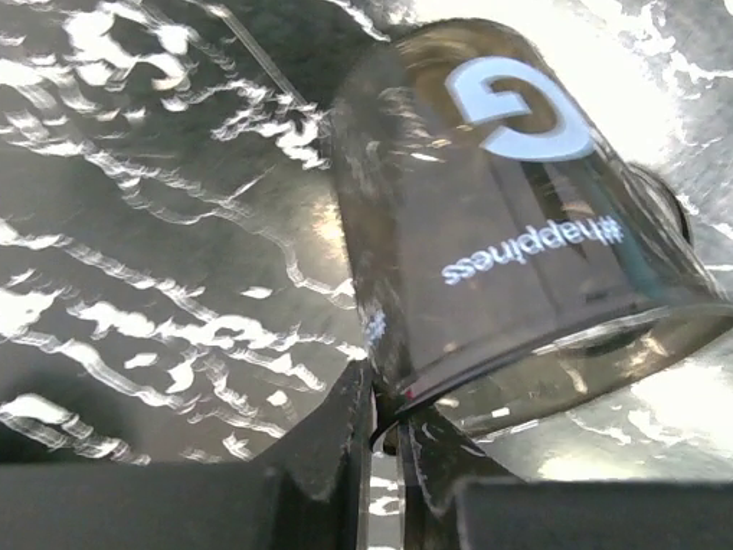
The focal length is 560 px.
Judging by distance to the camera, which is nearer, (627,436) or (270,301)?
(270,301)

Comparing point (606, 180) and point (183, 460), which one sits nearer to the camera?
point (606, 180)

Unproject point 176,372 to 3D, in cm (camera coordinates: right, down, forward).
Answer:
(-9.2, 4.8, 27.6)

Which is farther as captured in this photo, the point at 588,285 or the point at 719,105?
the point at 719,105

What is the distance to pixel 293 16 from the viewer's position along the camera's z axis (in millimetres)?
214

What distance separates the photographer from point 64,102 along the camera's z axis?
8.87 inches

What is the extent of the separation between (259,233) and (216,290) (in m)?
0.035

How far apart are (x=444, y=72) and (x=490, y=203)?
40mm

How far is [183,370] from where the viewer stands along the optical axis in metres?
0.275

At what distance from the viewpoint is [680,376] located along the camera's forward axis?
28.3 cm

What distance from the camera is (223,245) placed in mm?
250

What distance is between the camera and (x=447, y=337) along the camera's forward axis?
10.0 cm

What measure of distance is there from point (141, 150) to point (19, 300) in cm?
9.4

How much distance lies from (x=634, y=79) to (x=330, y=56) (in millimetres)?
122

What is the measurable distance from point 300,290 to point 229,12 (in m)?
0.115

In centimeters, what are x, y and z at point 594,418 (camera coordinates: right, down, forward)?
(12.3, 7.7, 29.3)

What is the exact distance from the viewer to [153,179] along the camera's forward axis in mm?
238

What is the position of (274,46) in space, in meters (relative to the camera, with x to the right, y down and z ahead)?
(-0.035, -0.086, 0.218)

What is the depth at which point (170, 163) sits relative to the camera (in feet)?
0.771

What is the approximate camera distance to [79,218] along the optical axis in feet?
0.800

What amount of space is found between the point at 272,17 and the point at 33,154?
0.111m

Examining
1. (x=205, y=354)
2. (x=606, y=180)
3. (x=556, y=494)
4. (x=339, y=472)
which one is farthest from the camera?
(x=205, y=354)

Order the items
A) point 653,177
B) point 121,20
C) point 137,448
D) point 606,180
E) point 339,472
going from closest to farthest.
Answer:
point 339,472
point 606,180
point 121,20
point 653,177
point 137,448
